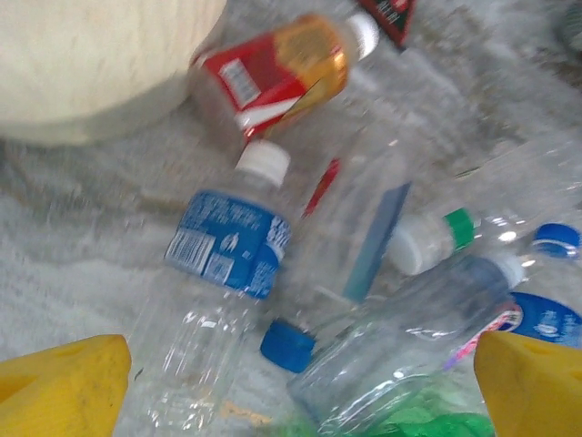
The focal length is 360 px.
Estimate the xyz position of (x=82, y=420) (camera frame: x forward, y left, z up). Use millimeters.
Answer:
(74, 45, -42)

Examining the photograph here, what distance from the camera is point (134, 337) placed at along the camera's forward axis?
215 mm

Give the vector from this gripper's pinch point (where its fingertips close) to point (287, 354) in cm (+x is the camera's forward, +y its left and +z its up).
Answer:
(11.7, 0.6, -4.5)

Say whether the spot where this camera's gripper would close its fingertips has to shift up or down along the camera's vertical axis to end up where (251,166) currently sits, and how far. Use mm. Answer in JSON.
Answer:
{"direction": "up", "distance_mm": 67}

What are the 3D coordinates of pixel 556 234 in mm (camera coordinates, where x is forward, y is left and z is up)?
(275, -203, -12)

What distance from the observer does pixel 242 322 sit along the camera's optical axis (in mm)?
193

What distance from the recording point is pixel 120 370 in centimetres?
8.9

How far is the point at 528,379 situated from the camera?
0.238 ft

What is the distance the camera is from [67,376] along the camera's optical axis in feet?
0.229

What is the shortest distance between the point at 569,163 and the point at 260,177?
30.6 cm

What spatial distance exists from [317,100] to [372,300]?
149mm

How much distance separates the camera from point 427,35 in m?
0.319

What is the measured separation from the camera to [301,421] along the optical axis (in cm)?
23.6

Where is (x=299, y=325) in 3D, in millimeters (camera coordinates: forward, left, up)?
(249, -3, -74)

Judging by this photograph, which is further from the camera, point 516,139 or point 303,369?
point 516,139

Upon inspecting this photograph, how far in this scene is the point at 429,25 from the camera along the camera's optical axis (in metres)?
0.322

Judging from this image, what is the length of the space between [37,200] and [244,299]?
15.1 centimetres

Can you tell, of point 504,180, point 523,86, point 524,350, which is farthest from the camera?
point 523,86

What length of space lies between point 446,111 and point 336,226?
0.528 feet

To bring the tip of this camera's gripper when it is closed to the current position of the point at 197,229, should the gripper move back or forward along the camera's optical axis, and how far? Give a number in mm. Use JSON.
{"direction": "forward", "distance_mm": 98}

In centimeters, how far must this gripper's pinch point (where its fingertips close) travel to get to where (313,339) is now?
12.7

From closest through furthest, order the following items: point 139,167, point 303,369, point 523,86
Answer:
point 303,369
point 139,167
point 523,86

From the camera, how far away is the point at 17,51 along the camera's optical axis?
0.126 m

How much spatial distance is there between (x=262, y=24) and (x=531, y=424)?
0.297 m

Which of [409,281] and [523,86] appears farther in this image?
[523,86]

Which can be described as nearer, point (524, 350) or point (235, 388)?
point (524, 350)

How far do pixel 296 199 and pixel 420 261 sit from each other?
97 mm
